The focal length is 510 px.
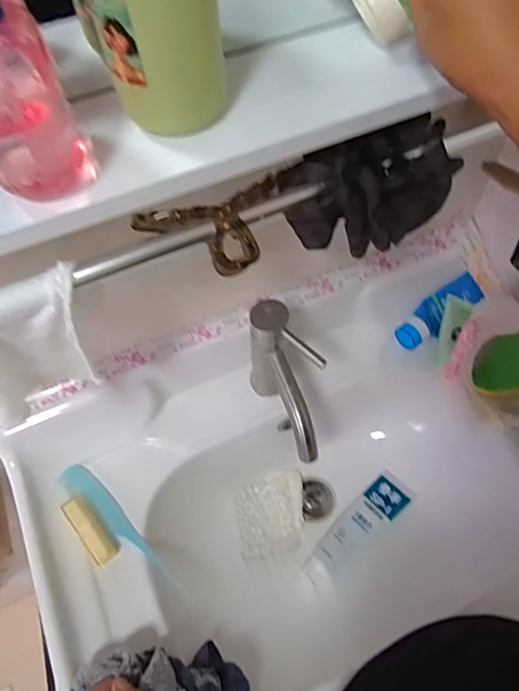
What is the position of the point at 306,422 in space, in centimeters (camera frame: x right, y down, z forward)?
(5.3, 8.8, 57.5)

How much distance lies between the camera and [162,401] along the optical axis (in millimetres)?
682

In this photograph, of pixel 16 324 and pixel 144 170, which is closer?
pixel 144 170

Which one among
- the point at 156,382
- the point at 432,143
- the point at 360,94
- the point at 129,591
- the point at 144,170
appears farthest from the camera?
the point at 156,382

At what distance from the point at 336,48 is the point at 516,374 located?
50.0 centimetres

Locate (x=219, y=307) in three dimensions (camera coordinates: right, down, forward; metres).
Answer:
(-0.051, -0.049, 0.659)

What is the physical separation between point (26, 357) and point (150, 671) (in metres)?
0.334

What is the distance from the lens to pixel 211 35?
298 mm

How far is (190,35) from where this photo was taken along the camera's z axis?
0.934 feet

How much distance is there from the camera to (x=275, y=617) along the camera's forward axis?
27.33 inches

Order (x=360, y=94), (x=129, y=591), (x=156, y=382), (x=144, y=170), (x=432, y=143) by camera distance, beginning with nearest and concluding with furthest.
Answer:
(x=144, y=170) < (x=360, y=94) < (x=432, y=143) < (x=129, y=591) < (x=156, y=382)

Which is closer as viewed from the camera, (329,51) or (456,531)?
(329,51)

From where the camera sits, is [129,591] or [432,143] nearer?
[432,143]

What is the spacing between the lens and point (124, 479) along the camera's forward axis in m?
0.655

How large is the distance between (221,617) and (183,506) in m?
0.148

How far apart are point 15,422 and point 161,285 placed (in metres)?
0.267

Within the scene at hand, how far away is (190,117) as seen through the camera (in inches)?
12.87

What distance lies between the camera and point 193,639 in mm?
593

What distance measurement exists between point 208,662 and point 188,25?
59.3cm

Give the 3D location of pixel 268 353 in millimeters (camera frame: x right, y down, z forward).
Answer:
(11, 10, 598)

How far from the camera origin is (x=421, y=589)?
710 millimetres

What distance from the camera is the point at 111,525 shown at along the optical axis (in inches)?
24.79

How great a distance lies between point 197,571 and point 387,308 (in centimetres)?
44.5
